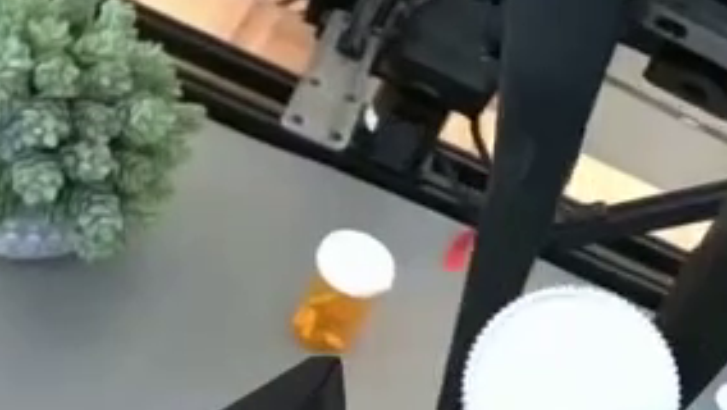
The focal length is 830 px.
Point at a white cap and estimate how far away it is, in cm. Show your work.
Position in the image: (572, 372)
Opposite edges: (464, 394), (677, 394)
Span in pixels = 677 − 464 = 213 px
Physical span ≈ 2.6 cm
Distance = focal length × physical span ÷ span in pixels = 830 × 2.6 ÷ 213 = 10.1 cm
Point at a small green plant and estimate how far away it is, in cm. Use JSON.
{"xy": [39, 121], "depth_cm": 36.2}
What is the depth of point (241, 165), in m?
0.572
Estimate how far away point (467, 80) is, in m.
0.552
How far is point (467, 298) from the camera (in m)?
0.135
